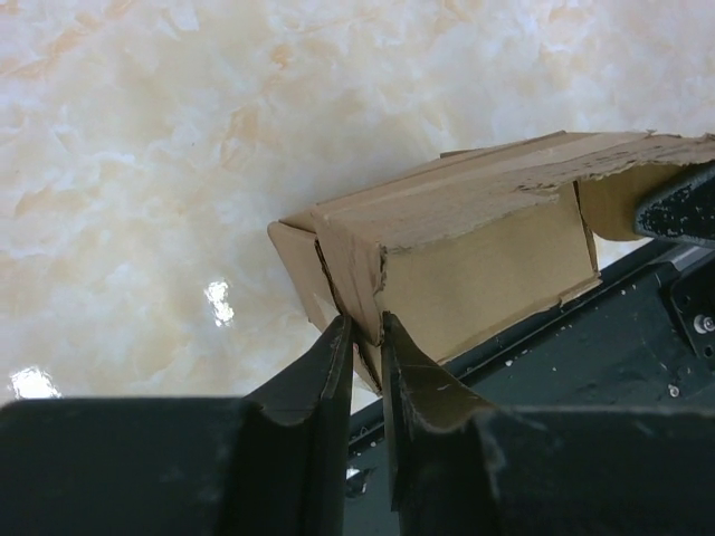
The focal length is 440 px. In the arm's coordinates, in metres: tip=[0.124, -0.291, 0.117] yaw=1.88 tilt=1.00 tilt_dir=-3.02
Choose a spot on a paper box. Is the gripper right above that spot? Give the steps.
Paper box: pixel (480, 268)
Going straight down, the gripper lands at: (365, 324)
Offset right in the picture ≈ 0.044 m
Offset up in the picture ≈ 0.020 m
Picture right, in the arm's axes = (cos(yaw), sin(yaw)) = (cos(1.88), sin(1.88)) = (-0.304, 0.953)
Picture up, in the arm's axes = (-sin(yaw), cos(yaw)) = (-0.953, -0.304)
Move = offset right × picture right + offset up × picture up = 0.044 × (-0.304, 0.953) + 0.020 × (-0.953, -0.304) = (-0.032, 0.036) m
New position = tip + move = (0.124, -0.291) + (-0.032, 0.036) = (0.092, -0.255) m
Length of the move = √((-0.032)² + 0.036²) = 0.048 m
Lined up (within 0.02 m)? 0.048 ≥ 0.02, so no
